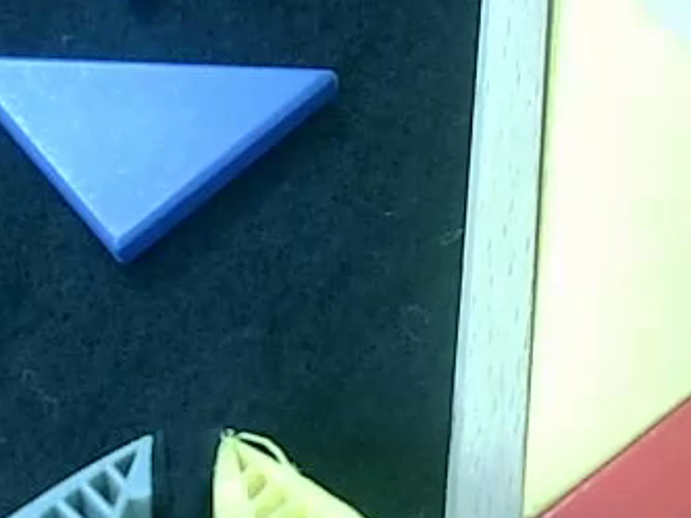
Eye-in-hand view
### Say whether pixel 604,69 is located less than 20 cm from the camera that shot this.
yes

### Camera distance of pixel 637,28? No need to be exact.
17 cm

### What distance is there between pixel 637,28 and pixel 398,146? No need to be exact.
4 cm

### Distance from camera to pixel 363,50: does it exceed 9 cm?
yes

